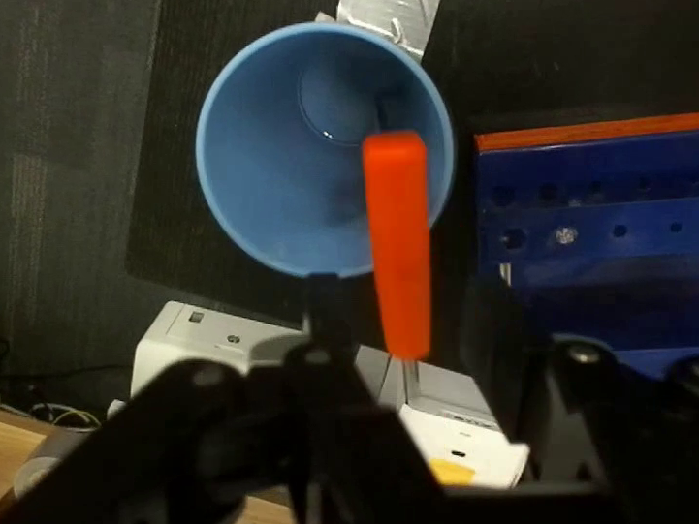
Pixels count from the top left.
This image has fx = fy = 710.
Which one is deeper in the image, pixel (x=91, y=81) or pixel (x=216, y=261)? pixel (x=91, y=81)
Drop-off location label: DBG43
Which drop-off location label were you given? The drop-off location label I was given is DBG43.
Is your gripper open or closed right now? My gripper looks closed around the thin metal shaft of a tool, though its dark fingers are blurry.
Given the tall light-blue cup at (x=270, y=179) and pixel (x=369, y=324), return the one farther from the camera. pixel (x=369, y=324)
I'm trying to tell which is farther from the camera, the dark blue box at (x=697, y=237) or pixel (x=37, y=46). pixel (x=37, y=46)
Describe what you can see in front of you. I'm looking down past my blurry dark gripper at a tool with an orange handle and a thin metal shaft. Beyond it is a round light-blue container, with a dark blue rack with holes on the right. White equipment sits below the container, and there is a strip of silver tape at the top.
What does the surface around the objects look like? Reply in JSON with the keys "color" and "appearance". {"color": "dark grey to black", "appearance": "flat and dark, with a textured grey area on the left"}
